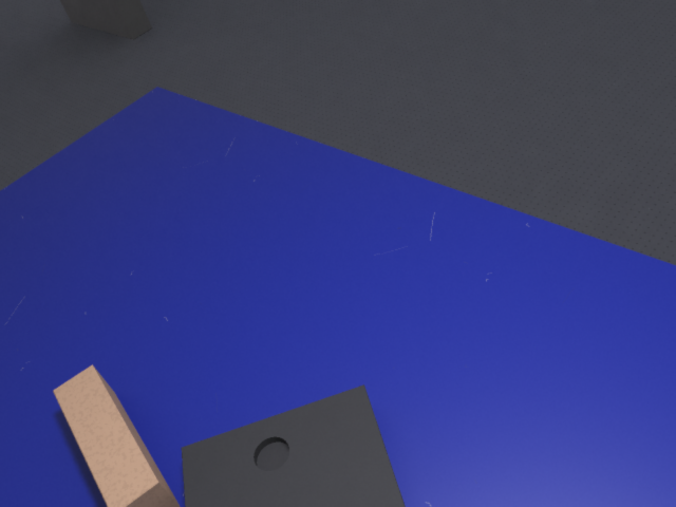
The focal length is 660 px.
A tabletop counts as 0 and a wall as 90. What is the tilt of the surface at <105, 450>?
Approx. 0°
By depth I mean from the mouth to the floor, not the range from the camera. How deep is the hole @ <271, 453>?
Approx. 8 millimetres
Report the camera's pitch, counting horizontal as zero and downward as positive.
Approx. 42°
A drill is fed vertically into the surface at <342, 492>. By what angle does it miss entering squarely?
Approx. 0°
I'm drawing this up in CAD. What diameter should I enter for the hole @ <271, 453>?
Approx. 29 millimetres
